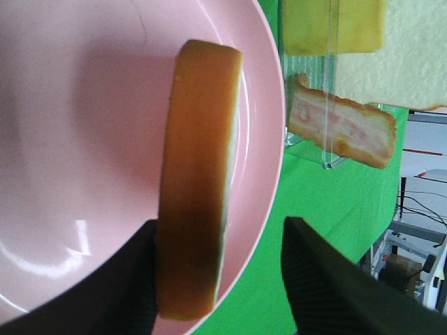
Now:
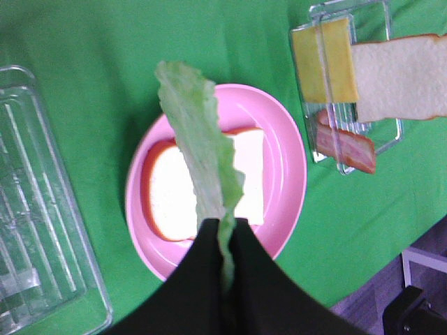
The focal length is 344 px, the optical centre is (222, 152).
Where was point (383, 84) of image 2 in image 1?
[376, 55]
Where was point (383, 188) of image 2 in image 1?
[337, 197]
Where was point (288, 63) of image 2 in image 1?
out of view
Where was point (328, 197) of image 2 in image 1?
[287, 201]
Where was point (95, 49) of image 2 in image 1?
out of view
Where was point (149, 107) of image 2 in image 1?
out of view
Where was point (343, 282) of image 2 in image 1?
[286, 319]
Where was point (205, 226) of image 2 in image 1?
on the gripper
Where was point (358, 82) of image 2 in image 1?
hidden
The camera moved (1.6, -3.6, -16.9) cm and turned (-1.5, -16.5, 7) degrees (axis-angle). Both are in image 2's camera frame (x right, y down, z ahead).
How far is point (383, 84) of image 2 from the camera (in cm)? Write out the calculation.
In image 1: (376, 55)
Lens distortion: small
With the camera's turn undone = (376, 55) rotated by (1.5, 16.5, -7) degrees = (501, -4)
Parallax in x = 501 - 383 = 118 px
Pixels from centre = 501 - 222 = 279 px
Depth = (focal length × move right - pixels from centre × move ahead) / parallax = (344 × 1.6 - 279 × (-16.9)) / 118 = (550.4 - (-4715.1)) / 118 = 5265.5 / 118 = 44.6 cm
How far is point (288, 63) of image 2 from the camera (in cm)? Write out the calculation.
In image 1: out of view, so can't triangulate
Depth ≈ 40.7 cm
